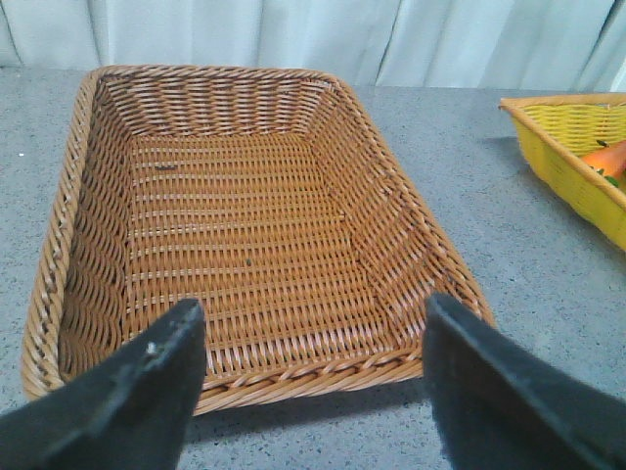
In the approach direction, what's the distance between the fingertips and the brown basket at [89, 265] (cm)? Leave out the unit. 16.3
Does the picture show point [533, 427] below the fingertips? yes
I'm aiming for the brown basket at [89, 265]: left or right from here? left
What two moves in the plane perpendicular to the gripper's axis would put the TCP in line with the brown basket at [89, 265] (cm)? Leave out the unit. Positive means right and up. [-13.0, -5.6]
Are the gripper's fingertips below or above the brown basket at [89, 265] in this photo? below
